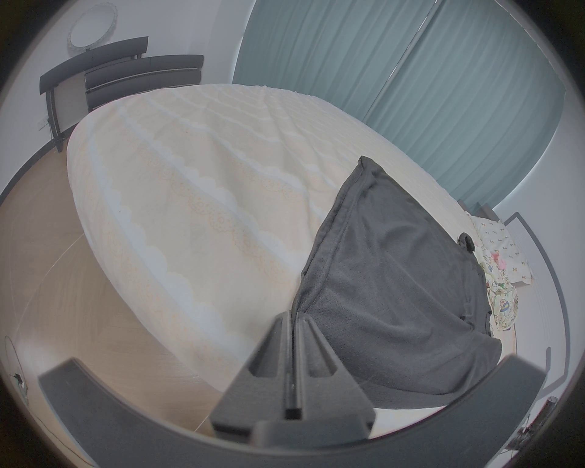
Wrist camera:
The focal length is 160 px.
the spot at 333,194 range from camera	20.7 cm
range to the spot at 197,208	12.2 cm
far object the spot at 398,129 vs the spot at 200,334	The spot at 398,129
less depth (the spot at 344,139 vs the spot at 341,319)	The spot at 341,319
